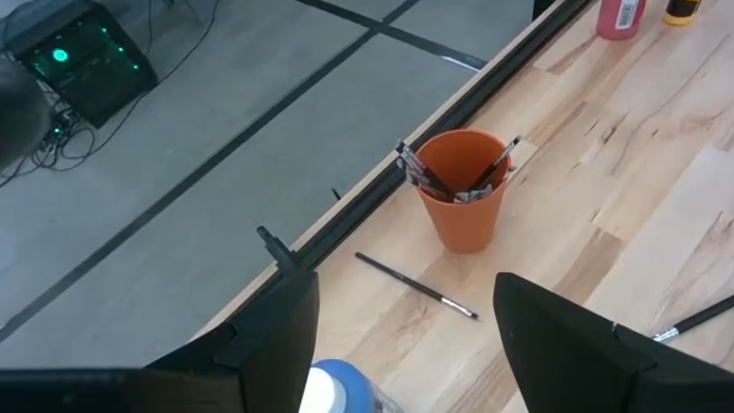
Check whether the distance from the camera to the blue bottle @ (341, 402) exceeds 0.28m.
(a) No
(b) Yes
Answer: a
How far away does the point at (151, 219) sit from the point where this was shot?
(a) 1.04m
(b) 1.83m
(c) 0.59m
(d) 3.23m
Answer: b
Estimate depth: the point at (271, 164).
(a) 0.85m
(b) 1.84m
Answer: b
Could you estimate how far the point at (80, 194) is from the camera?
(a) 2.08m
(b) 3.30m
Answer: a
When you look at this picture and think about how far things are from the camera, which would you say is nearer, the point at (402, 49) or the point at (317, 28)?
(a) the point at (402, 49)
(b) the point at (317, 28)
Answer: a
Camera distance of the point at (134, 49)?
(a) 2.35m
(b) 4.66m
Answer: a
